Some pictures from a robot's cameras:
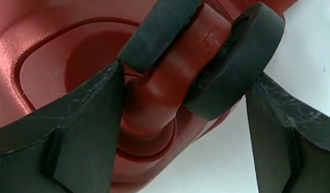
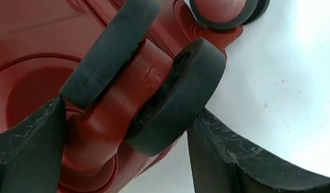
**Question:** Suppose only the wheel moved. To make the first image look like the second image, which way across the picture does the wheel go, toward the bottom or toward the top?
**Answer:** toward the bottom

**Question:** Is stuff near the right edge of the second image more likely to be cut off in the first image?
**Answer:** yes

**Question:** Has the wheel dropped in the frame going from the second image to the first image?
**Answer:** no

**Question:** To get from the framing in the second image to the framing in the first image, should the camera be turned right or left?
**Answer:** left

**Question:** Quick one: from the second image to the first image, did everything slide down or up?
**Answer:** up

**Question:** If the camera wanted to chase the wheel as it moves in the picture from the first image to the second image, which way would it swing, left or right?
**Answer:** left

